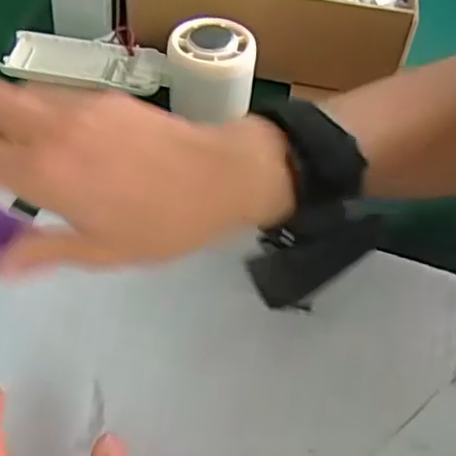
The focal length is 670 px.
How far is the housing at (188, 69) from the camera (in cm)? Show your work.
Edge pixels: (0, 69), (254, 69)
Actual span ≈ 17.1 cm
Span in the image = 254 - 0 = 254 px
Depth = focal length × actual span / span in the image = 670 × 17.1 / 254 = 45.1 cm
